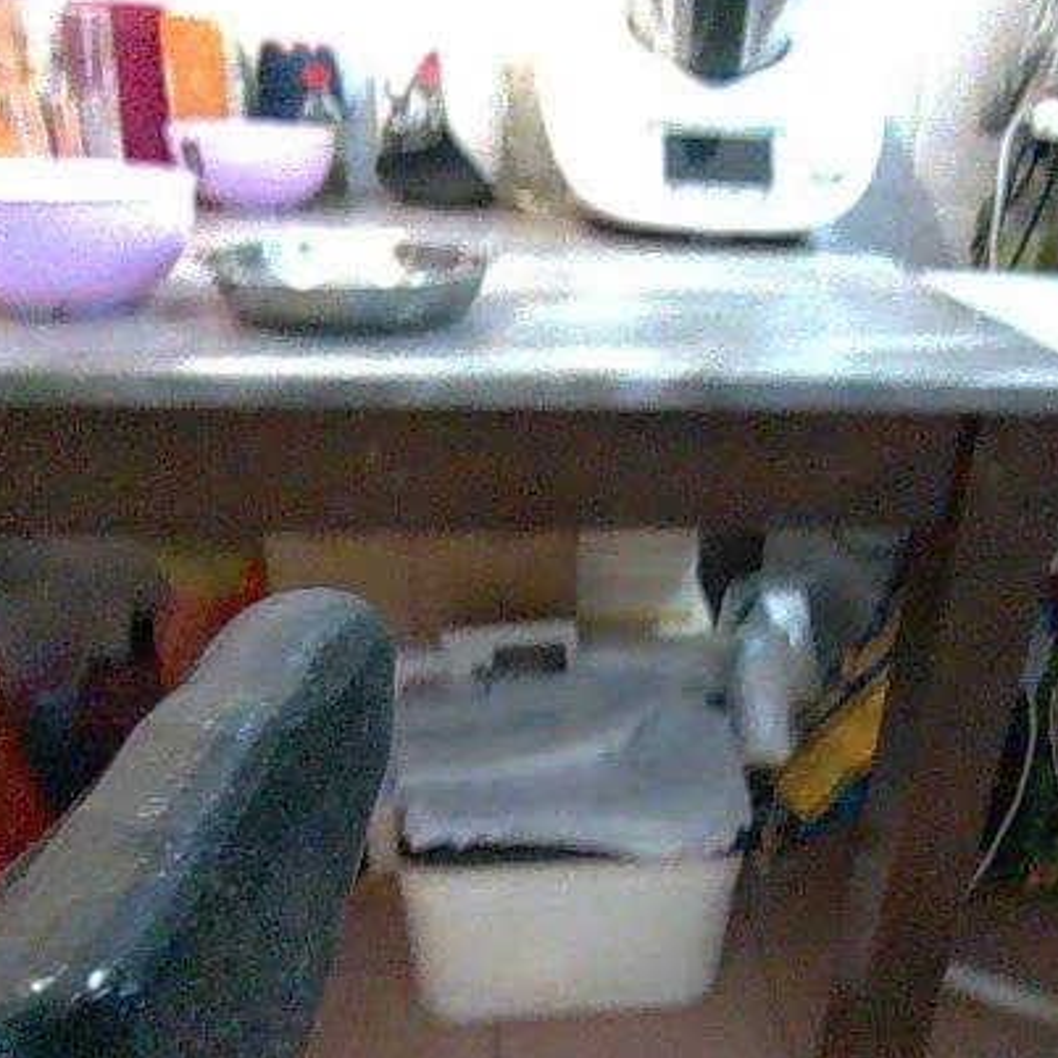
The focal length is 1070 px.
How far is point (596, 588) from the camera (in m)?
1.127
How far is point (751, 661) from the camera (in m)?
1.097
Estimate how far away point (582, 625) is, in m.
1.138
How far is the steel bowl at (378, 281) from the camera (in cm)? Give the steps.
Actual size ~ 13.2 cm
Endpoints: (217, 281), (482, 281)
Apparent size = 482 - 217 = 265 px
Distance = focal length * actual size / apparent size = 1070 * 13.2 / 265 = 53.3 cm
